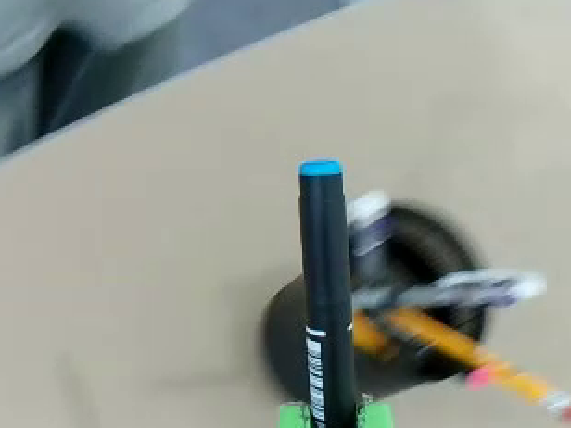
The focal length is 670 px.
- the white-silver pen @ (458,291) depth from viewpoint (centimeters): 28
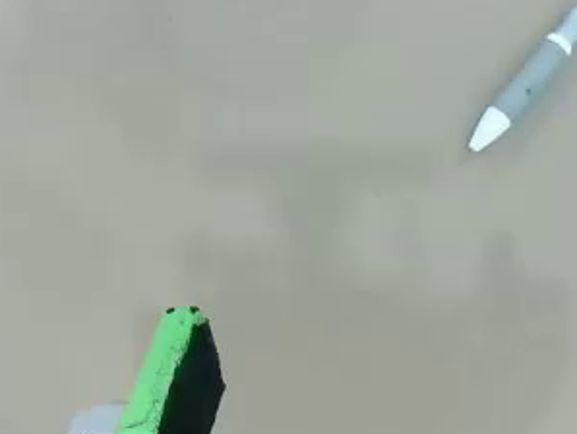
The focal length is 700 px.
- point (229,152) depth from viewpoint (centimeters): 25
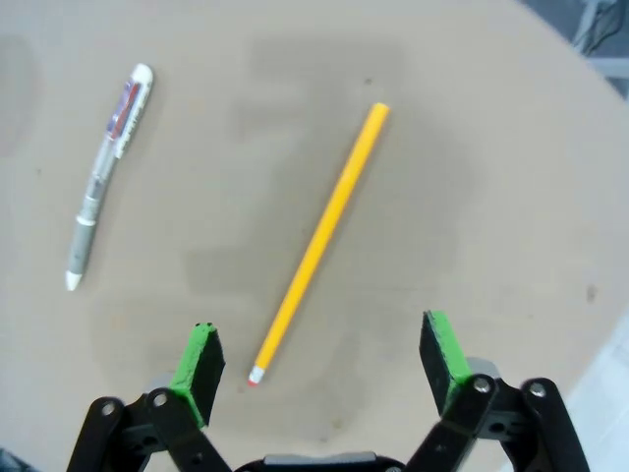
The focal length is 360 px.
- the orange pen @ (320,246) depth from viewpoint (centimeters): 19
